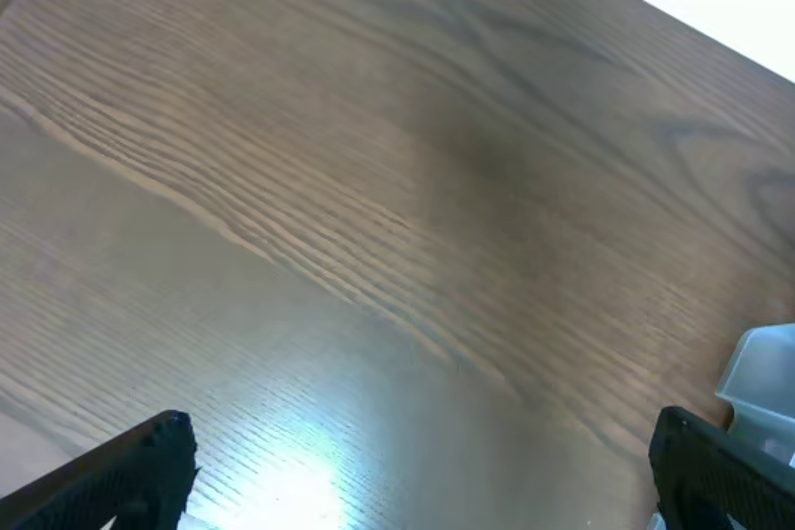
Q1. Could you estimate how far the container at (786, 373) is from the fingertips of the gripper? I need it in cm.
A1. 40.7 centimeters

